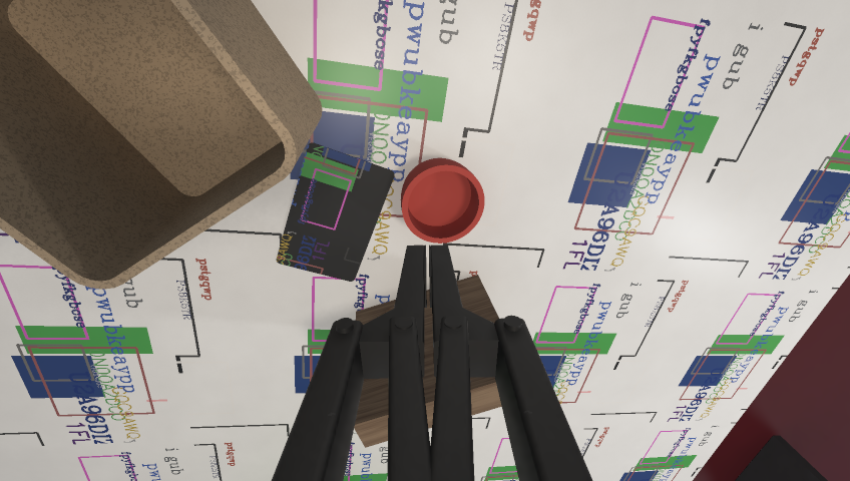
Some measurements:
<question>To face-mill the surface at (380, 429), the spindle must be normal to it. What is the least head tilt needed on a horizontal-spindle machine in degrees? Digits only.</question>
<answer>90</answer>
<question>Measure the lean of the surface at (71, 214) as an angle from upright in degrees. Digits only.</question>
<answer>0</answer>
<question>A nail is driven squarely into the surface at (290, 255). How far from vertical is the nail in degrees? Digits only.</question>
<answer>0</answer>
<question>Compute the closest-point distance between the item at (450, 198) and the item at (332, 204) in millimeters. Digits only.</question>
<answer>7</answer>
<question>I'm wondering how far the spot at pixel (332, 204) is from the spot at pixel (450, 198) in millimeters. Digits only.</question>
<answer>75</answer>
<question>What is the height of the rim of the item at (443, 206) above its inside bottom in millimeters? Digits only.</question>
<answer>16</answer>
